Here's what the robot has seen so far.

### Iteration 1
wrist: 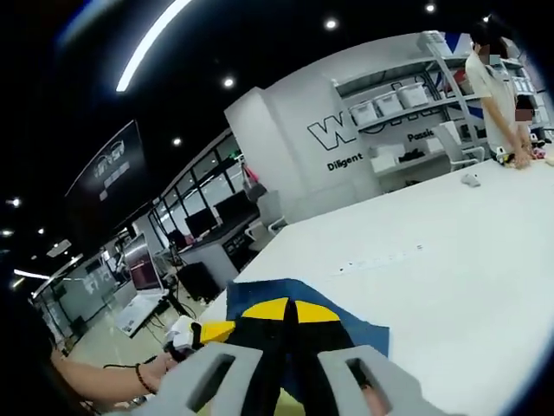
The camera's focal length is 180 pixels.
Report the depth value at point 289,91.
2.32 m


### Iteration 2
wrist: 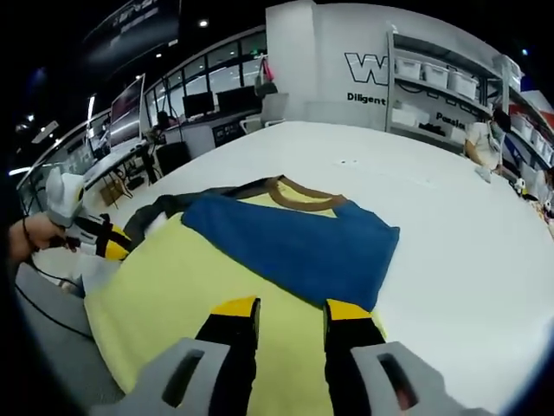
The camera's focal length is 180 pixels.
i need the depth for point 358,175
0.38 m

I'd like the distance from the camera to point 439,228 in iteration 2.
0.23 m


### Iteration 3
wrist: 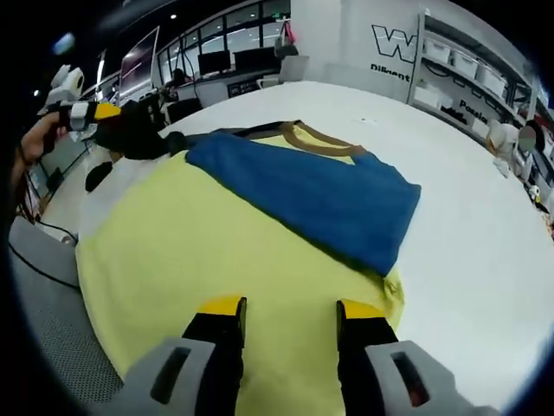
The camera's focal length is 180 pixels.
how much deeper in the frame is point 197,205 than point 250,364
0.09 m

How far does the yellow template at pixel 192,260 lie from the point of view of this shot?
0.14 m


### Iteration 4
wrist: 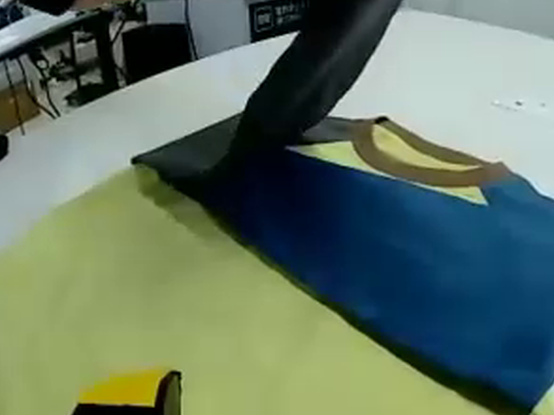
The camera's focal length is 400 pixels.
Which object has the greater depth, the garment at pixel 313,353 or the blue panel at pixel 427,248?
The blue panel

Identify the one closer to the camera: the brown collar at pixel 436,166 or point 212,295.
Point 212,295

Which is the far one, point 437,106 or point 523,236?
Point 437,106

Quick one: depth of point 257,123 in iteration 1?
2.42 m

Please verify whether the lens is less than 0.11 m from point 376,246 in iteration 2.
No

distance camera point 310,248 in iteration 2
0.22 m

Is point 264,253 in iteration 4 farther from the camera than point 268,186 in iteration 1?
No

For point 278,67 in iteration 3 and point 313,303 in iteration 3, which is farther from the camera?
Point 278,67 in iteration 3

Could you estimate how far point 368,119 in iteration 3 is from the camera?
0.38 m

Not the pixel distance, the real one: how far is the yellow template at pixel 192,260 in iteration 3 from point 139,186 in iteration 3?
0.18 m

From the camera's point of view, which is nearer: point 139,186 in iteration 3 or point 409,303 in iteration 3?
Point 409,303 in iteration 3

